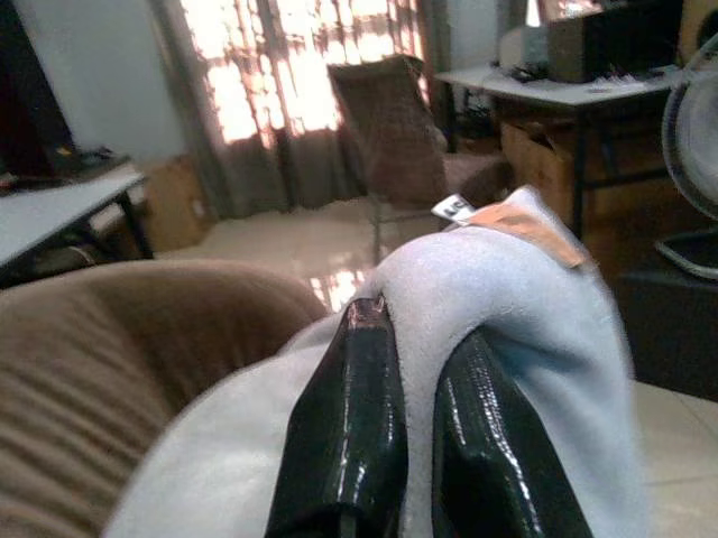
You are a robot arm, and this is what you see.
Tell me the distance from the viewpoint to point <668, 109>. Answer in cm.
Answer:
91.0 centimetres.
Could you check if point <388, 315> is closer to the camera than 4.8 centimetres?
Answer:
No.
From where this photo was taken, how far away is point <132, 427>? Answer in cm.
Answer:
58.9 centimetres.
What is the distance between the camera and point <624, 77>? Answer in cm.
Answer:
114.4 centimetres.
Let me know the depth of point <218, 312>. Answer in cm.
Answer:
67.6 centimetres.
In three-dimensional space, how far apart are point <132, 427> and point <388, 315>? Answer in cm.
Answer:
62.3 centimetres.
